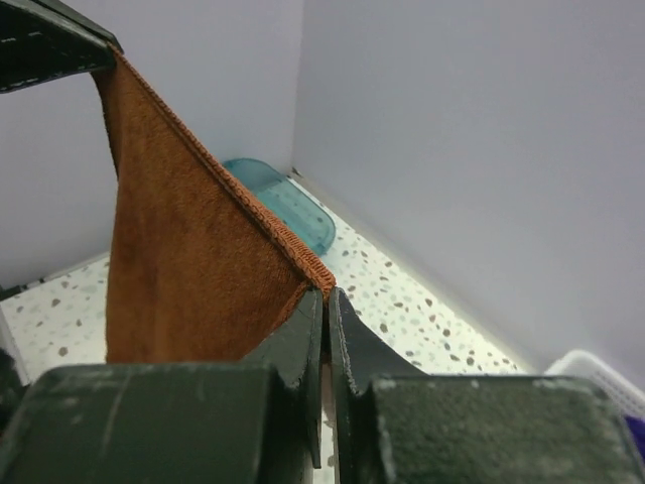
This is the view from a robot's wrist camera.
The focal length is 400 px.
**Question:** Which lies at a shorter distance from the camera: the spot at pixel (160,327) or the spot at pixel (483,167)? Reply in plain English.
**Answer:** Comparing the spot at pixel (160,327) and the spot at pixel (483,167), the smaller distance from the camera belongs to the spot at pixel (160,327).

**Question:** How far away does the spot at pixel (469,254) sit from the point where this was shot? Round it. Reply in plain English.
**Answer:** The spot at pixel (469,254) lies at roughly 31 in from the camera.

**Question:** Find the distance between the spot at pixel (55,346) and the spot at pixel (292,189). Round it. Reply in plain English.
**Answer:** The 3D distance between the spot at pixel (55,346) and the spot at pixel (292,189) comes to 25 in.

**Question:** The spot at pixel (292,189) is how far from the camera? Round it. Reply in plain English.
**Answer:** The depth of the spot at pixel (292,189) is 42 in.

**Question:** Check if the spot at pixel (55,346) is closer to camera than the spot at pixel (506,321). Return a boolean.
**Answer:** True

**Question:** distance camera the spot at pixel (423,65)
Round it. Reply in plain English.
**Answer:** The camera sees the spot at pixel (423,65) at a depth of 28 in.

